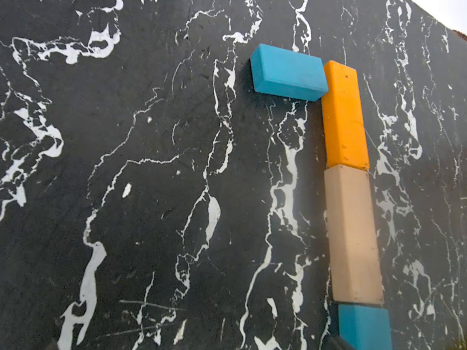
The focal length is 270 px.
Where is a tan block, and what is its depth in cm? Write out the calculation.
Location: (356, 277)
Edges: (348, 167), (358, 303)
Size in the image = √((358 − 348)² + (303 − 167)²) = 136 px
True size ≈ 8.9 cm
Depth = focal length × true size / size in the image = 270 × 8.9 / 136 = 17.7 cm
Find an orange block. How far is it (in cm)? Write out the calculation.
Location: (345, 149)
Edges: (337, 62), (348, 166)
Size in the image = √((348 − 337)² + (166 − 62)²) = 105 px
True size ≈ 8.7 cm
Depth = focal length × true size / size in the image = 270 × 8.7 / 105 = 22.4 cm
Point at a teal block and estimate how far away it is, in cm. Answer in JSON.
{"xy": [288, 73], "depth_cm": 20.5}
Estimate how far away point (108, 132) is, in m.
0.160
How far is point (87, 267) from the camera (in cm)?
13.9
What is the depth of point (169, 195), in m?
0.164
